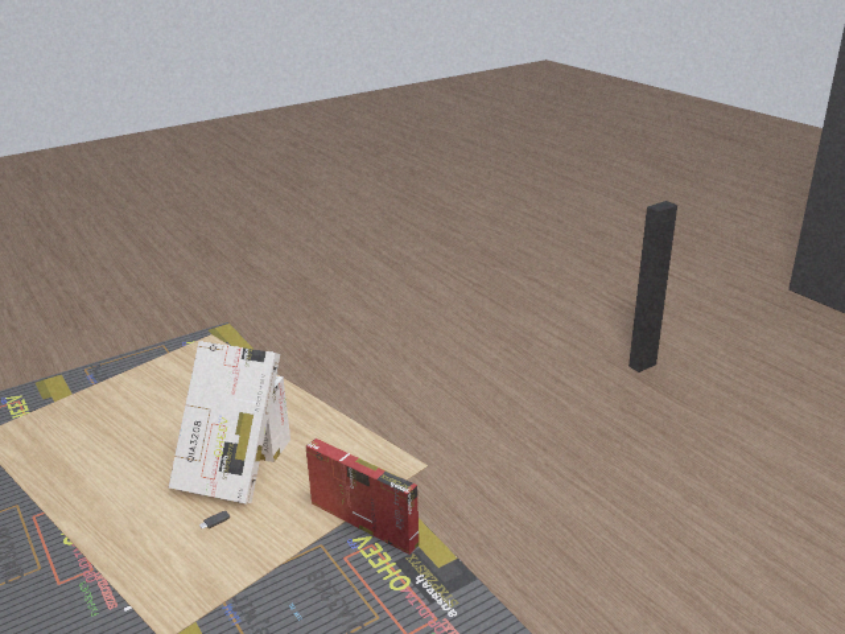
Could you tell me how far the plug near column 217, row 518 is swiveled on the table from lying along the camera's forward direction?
~53 deg

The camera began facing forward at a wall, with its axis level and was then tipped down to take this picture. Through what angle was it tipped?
~29 deg

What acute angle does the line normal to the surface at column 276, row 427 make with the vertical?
~90 deg

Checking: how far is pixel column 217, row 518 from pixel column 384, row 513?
~21.3 cm

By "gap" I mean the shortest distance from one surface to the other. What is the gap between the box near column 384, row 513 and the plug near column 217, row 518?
~9.9 cm

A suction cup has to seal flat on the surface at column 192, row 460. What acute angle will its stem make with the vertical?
~52 deg

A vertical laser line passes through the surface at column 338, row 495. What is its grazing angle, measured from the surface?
~0 deg

